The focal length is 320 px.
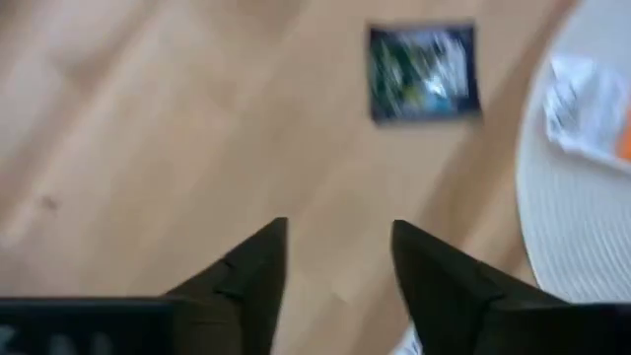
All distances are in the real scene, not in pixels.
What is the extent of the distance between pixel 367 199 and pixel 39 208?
21.7 cm

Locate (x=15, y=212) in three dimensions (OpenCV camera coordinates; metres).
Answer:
(-0.199, 0.021, 0.207)

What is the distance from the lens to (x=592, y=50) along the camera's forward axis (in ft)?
0.733

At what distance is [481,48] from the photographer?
22.1 cm

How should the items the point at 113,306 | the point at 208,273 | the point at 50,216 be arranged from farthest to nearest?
the point at 50,216 > the point at 208,273 > the point at 113,306

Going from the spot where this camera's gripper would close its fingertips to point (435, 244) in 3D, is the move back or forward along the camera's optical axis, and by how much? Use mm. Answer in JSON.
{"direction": "back", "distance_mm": 24}

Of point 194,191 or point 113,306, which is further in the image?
point 194,191

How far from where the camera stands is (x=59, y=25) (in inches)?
8.25

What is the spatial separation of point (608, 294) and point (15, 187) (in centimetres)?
41.0

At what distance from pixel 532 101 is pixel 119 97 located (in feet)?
0.929

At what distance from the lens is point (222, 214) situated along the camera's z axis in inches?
8.40

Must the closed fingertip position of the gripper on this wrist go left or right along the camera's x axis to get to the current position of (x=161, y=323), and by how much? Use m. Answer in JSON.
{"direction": "left", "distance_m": 0.027}

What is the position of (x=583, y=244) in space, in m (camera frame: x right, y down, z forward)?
(0.186, 0.045, 0.221)

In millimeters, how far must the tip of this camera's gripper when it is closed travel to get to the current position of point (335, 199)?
107

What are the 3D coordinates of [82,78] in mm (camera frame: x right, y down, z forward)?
(-157, -68, 210)

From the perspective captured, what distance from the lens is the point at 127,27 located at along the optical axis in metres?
0.212

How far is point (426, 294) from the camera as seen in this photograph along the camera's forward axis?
81 millimetres

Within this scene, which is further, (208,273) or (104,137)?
(104,137)

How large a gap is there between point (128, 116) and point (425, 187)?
20.6 cm

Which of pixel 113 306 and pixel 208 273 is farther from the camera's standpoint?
pixel 208 273

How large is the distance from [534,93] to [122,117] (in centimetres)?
28.3

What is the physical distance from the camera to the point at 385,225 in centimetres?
21.8

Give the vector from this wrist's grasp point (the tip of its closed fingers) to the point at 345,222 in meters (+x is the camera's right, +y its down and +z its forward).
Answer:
(0.009, 0.009, 0.107)

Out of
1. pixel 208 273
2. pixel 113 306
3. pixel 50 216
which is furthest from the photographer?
pixel 50 216

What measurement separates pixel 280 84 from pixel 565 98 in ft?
0.652

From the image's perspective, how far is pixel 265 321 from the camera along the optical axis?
76 mm

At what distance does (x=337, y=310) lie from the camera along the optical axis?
0.216m
